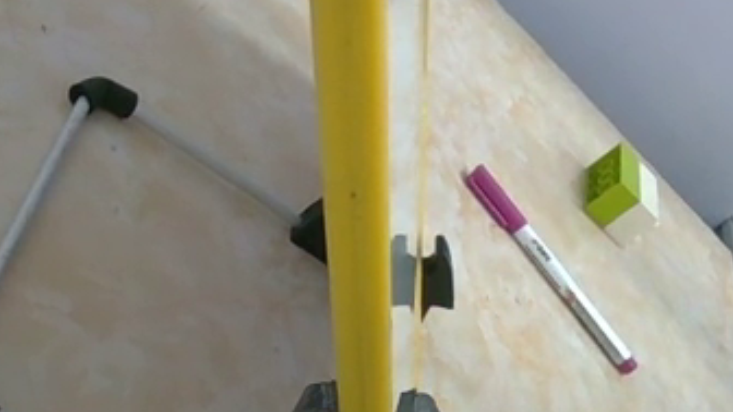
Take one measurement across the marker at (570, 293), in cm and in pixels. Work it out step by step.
Actual size: about 14.4 cm
Endpoints: (471, 170), (632, 371)
Size in pixels = sqrt((632 - 471)^2 + (371 - 170)^2) = 258 px
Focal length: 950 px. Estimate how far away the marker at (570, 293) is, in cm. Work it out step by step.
Depth = focal length * actual size / size in pixels = 950 * 14.4 / 258 = 53.0 cm
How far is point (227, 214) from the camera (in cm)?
35.6
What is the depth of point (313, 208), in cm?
39.4
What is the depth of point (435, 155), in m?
0.52
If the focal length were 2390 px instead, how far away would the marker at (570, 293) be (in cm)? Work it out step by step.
Depth = focal length * actual size / size in pixels = 2390 * 14.4 / 258 = 133.4 cm
